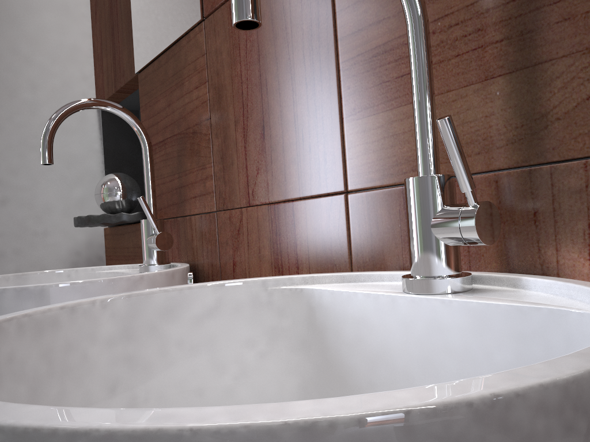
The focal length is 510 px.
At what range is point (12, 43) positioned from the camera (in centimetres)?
124

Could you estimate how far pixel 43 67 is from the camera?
128cm

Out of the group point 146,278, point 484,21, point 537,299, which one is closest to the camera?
point 537,299

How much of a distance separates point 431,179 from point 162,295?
0.88 feet

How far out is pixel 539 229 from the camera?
0.40 metres

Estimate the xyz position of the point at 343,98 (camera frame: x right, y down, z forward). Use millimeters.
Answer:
(55, -139, 581)

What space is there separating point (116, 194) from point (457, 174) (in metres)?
0.94

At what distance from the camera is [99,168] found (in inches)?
52.9

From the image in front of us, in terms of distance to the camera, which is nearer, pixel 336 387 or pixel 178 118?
pixel 336 387

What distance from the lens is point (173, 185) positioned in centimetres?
97

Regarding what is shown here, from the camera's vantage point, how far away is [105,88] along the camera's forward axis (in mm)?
1281

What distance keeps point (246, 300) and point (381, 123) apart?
231 mm

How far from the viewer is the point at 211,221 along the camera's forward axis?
0.85 metres

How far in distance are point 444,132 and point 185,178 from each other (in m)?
0.64

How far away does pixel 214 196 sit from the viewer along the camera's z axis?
0.84m

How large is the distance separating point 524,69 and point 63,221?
117 cm

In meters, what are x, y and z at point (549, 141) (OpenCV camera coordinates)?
(0.20, -0.06, 0.40)

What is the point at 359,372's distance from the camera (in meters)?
0.46

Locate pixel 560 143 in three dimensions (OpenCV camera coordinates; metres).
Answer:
(0.20, -0.06, 0.39)

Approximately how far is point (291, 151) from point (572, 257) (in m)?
0.37

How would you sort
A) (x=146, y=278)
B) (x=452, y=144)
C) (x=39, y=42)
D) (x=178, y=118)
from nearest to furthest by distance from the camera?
(x=452, y=144), (x=146, y=278), (x=178, y=118), (x=39, y=42)

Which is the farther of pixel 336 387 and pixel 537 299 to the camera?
pixel 336 387

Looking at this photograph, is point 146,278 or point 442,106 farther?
point 146,278
